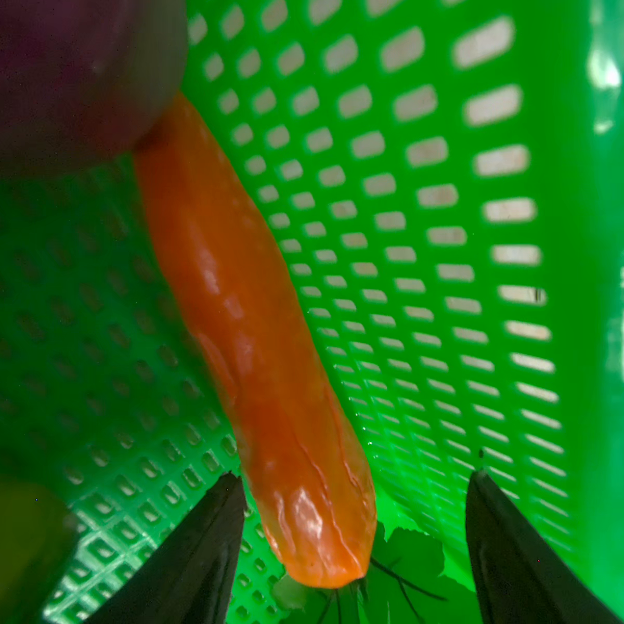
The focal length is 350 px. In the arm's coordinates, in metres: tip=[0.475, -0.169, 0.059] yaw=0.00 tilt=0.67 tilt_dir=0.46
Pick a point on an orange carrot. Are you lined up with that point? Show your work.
Orange carrot: pixel (245, 334)
Going straight down, the gripper lands at: (343, 493)
Error right in the picture ≈ -0.021 m
Error up in the picture ≈ 0.045 m
Picture right, in the arm's axes = (cos(yaw), sin(yaw)) = (cos(0.00), sin(0.00)) = (1.000, 0.000)
Picture up, in the arm's axes = (-sin(yaw), cos(yaw)) = (0.000, 1.000)
Move = error right × picture right + error up × picture up = -0.021 × (1.000, 0.000) + 0.045 × (0.000, 1.000) = (-0.021, 0.045) m
Target = tip + move = (0.475, -0.169) + (-0.021, 0.045) = (0.454, -0.124) m
Distance to move = √((-0.021)² + 0.045²) = 0.050 m
Lined up (within 0.02 m)? 0.050 ≥ 0.02, so no
